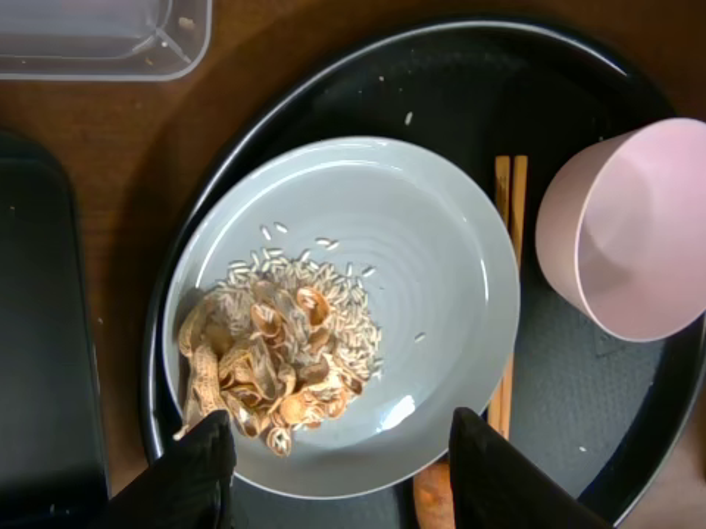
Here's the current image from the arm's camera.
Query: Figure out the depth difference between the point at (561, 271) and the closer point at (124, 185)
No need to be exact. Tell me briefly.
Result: 5 centimetres behind.
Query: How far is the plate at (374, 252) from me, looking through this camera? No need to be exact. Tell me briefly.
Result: Maybe 25 centimetres.
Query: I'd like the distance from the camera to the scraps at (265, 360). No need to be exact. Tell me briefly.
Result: Looks like 22 centimetres.
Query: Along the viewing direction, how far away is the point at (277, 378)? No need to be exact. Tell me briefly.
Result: Estimated at 22 centimetres.
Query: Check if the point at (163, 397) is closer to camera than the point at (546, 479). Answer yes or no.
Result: No.
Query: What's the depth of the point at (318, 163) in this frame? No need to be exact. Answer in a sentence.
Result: I'd estimate 22 centimetres.
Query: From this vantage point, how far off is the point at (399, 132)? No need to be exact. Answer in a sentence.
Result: The camera is 24 centimetres from the point at (399, 132).
